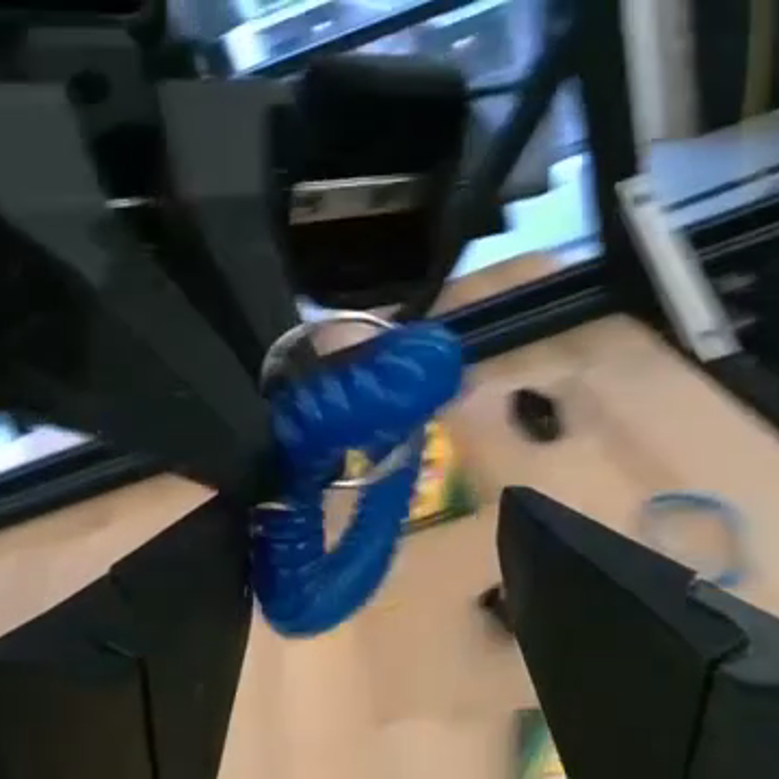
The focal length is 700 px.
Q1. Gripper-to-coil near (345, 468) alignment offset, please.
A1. left by 0.6 centimetres, up by 1.4 centimetres

